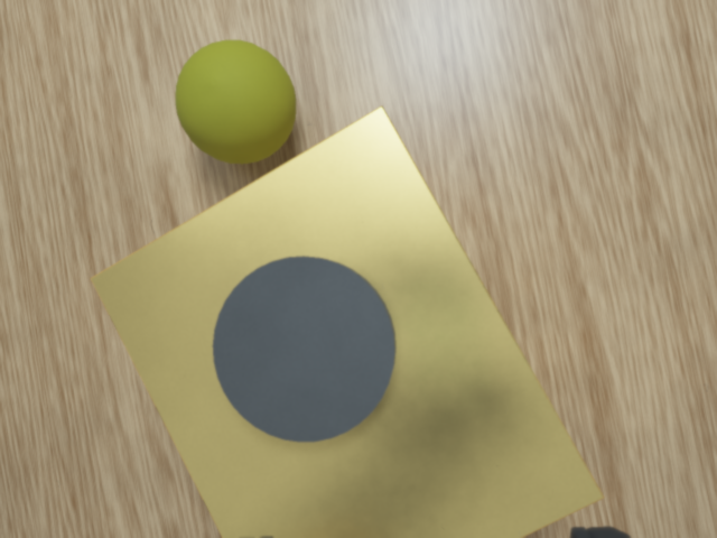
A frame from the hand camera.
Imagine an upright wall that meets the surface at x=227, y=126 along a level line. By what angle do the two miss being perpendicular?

About 37 degrees.

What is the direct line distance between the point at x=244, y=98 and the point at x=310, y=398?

About 102 millimeters.

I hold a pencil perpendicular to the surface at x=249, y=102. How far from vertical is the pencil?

About 36 degrees.

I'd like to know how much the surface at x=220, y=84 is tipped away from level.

About 7 degrees.

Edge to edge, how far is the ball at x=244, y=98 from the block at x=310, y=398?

About 19 millimeters.

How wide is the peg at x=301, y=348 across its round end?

About 52 millimeters.

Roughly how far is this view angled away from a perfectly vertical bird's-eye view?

About 7 degrees.

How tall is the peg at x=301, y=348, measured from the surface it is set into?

About 8 millimeters.

